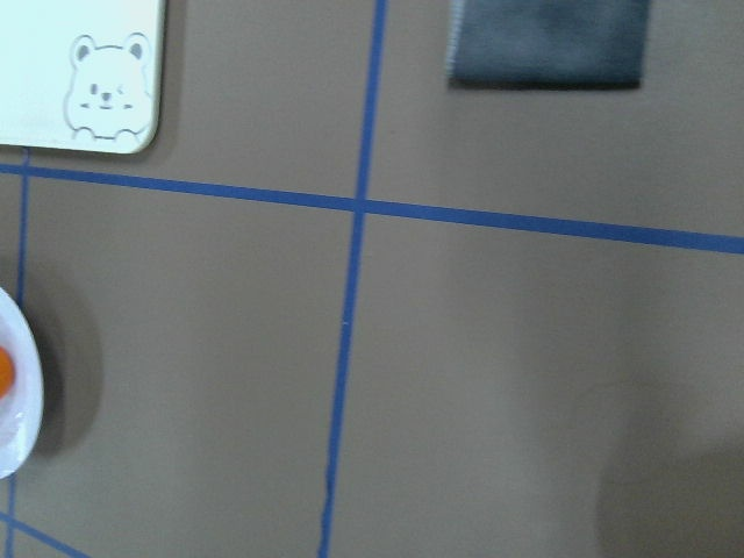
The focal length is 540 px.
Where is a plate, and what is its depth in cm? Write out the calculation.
Pixel: (21, 406)
Opposite edges: (21, 313), (21, 464)
Size in pixels = 464 - 313 = 151 px
True size ≈ 15.6 cm
Distance from the camera = focal length · true size / size in pixels = 540 · 15.6 / 151 = 55.8 cm
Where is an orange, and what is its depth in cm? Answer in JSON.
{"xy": [6, 363], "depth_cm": 57.4}
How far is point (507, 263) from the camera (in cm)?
37.3
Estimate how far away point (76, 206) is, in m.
0.539
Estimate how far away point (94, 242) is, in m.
0.531
